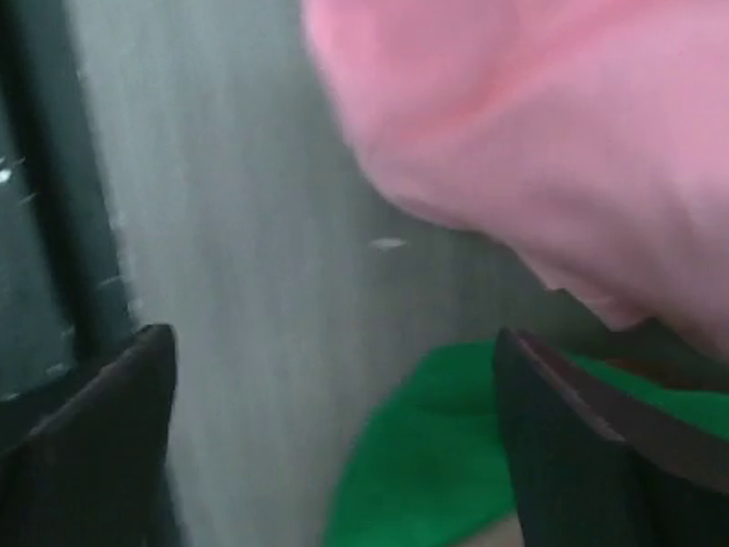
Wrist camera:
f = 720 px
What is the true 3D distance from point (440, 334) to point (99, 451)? 174mm
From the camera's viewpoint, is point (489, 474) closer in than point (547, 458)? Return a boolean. false
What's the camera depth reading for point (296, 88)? 232mm
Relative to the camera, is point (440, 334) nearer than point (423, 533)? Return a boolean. false
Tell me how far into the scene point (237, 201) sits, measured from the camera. 248mm
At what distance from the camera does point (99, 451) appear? 105mm
